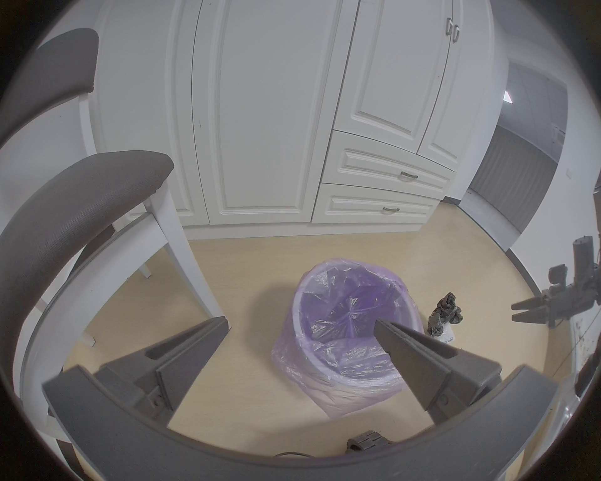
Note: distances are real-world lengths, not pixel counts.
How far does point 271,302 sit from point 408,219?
836 millimetres

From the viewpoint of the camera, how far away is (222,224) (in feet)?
1.95

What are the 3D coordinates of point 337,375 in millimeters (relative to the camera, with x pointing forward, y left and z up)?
(172, -49, -177)

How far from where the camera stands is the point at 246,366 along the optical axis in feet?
1.10

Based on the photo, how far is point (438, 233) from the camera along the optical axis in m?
0.99

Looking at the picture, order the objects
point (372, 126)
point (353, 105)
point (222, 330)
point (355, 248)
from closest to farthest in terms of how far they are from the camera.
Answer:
1. point (222, 330)
2. point (353, 105)
3. point (372, 126)
4. point (355, 248)

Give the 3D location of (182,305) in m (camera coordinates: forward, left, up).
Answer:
(0.416, 0.366, -0.201)

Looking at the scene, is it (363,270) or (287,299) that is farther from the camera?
(287,299)

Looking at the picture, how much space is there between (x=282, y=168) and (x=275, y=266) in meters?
0.34

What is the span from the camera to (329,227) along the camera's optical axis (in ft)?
2.41

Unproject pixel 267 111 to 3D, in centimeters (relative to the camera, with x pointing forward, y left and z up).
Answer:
(36.2, 8.8, 34.7)

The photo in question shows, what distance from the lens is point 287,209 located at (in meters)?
0.61

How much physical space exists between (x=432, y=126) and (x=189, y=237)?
1.10 metres

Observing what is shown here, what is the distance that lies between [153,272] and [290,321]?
22.61 inches

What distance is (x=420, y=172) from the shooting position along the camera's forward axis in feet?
1.95

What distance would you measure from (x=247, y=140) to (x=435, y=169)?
821 millimetres

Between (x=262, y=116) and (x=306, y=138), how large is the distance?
0.14m

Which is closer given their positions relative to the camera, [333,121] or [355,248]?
[333,121]

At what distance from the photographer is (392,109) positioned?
39.9 centimetres

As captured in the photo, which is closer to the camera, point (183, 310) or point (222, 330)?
point (222, 330)

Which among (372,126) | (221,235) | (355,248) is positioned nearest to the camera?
(372,126)

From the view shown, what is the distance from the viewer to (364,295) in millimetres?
319

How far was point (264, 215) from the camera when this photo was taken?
0.60 meters
